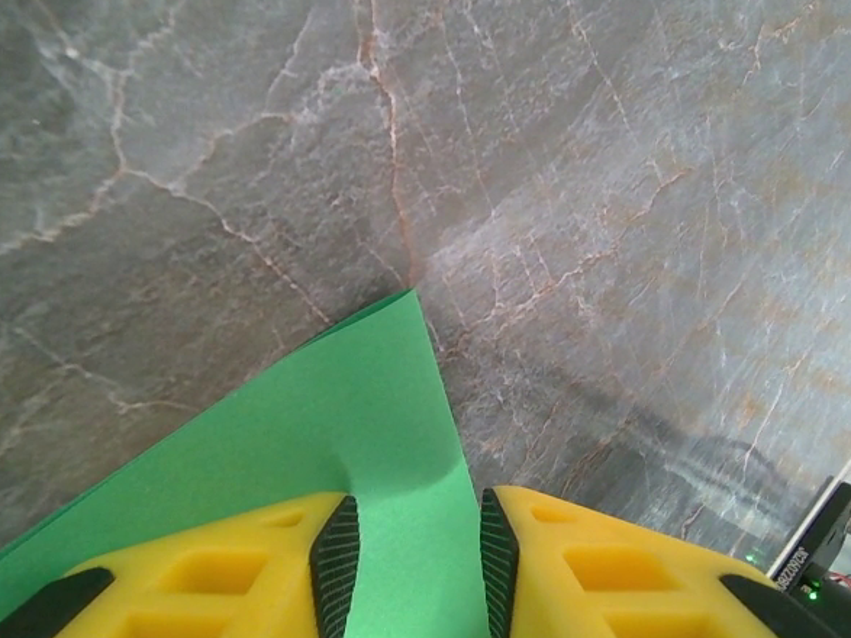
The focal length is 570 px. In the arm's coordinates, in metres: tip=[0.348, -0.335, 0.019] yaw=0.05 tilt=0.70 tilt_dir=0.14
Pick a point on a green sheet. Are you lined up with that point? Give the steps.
Green sheet: at (350, 416)
Going straight down, the gripper lands at: (388, 491)
Gap right in the image ≈ -0.006 m
Gap up in the image ≈ 0.018 m
Image right, in the arm's axes = (cos(yaw), sin(yaw)) = (cos(0.05), sin(0.05)) = (0.999, 0.050)
Image up, in the arm's axes = (-sin(yaw), cos(yaw)) = (-0.050, 0.999)
Move = gap right × image right + gap up × image up = -0.006 × (0.999, 0.050) + 0.018 × (-0.050, 0.999) = (-0.007, 0.018) m
Target = tip + move = (0.348, -0.335) + (-0.007, 0.018) = (0.341, -0.317) m
Length of the move = √((-0.007)² + 0.018²) = 0.019 m
Lined up (within 0.02 m)? 0.019 < 0.02, so yes
